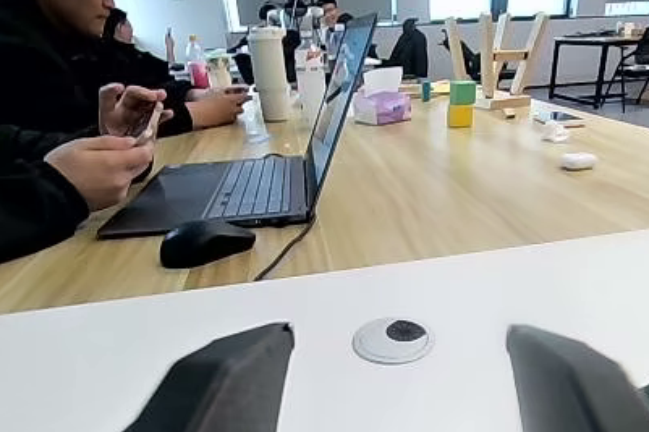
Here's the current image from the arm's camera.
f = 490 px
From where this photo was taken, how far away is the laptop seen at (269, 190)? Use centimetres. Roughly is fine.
63 cm
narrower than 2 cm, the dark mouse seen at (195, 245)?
No
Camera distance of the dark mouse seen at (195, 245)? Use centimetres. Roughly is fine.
46 cm
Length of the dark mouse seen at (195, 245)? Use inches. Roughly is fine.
3 in
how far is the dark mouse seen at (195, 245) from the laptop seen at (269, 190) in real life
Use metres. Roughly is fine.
0.19 m
